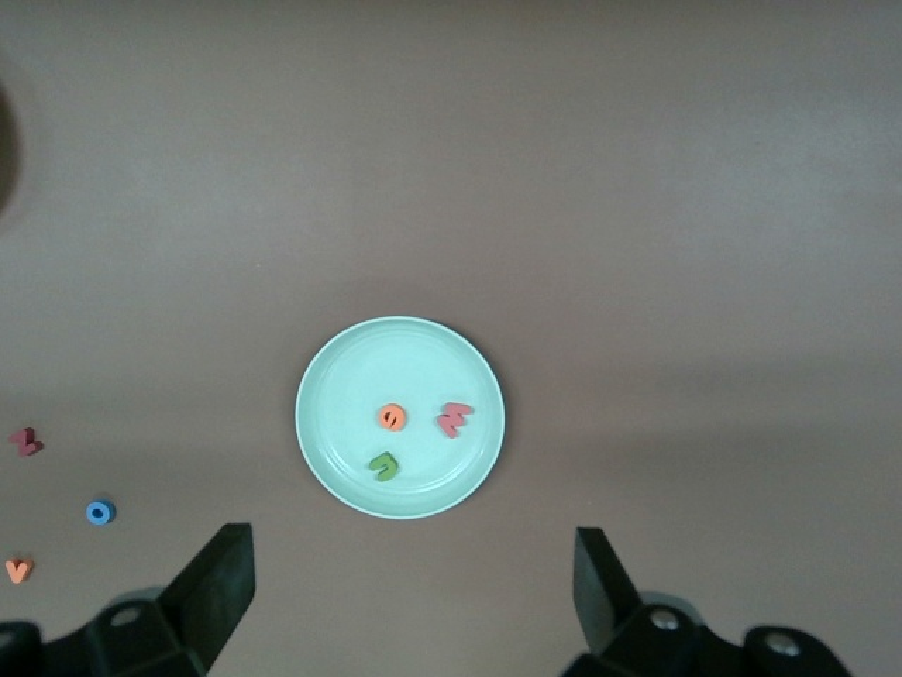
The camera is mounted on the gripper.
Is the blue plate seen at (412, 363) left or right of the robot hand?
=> Going by the photo, left.
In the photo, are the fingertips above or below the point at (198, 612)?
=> The fingertips appear above the point at (198, 612) in the photo.
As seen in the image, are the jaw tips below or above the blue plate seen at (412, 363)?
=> The jaw tips appear below the blue plate seen at (412, 363) in the image.
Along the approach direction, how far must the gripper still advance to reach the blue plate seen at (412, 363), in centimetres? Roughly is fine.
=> About 36 centimetres along the axis.
